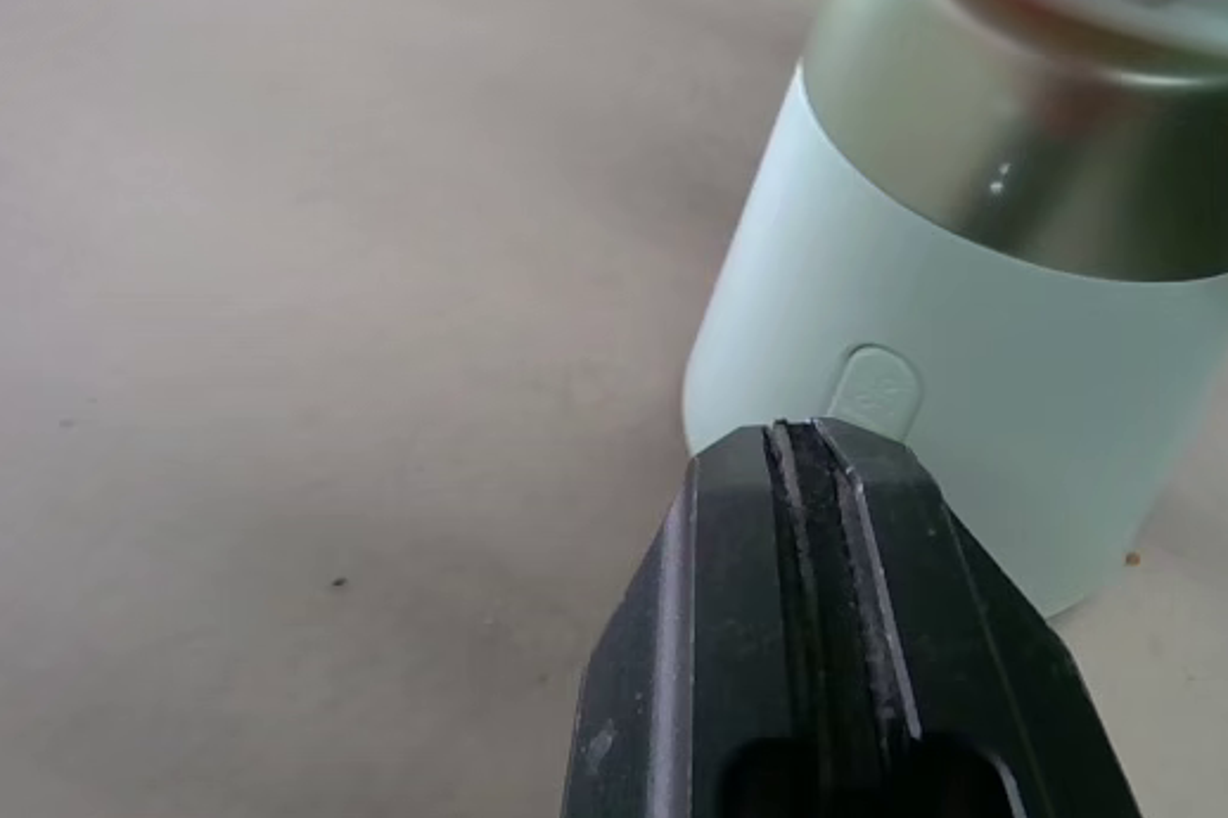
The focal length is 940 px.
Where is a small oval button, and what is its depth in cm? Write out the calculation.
Location: (878, 387)
Edges: (839, 375), (919, 404)
Size in the image = √((919 − 839)² + (404 − 375)²) = 85 px
Actual size ≈ 1.0 cm
Distance = focal length × actual size / size in the image = 940 × 1.0 / 85 = 11.1 cm
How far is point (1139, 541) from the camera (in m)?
0.150
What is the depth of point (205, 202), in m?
0.166
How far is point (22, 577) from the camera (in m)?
0.111
